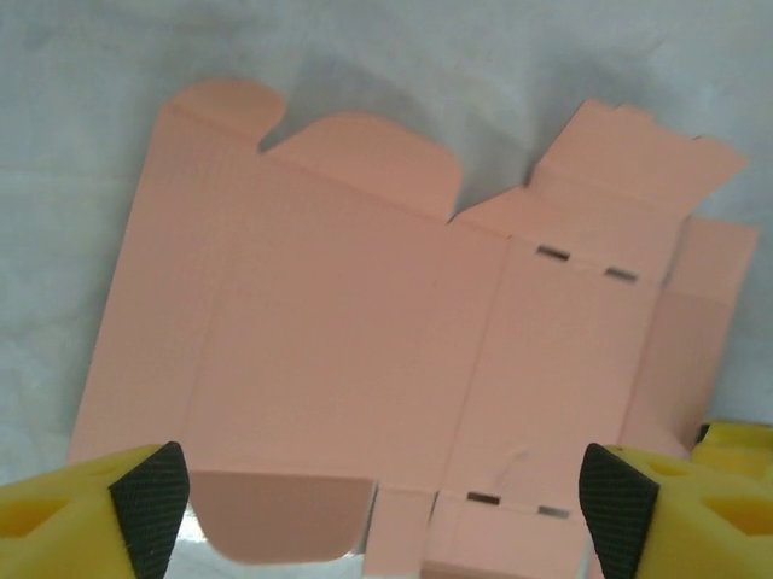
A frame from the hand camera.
Lateral offset, tool tip to the paper box at (364, 327)?
8 millimeters to the left

After a 70 millimeters push forward along its pointing axis, is the end effector still shy of the paper box at (364, 327)?
(A) No
(B) Yes
B

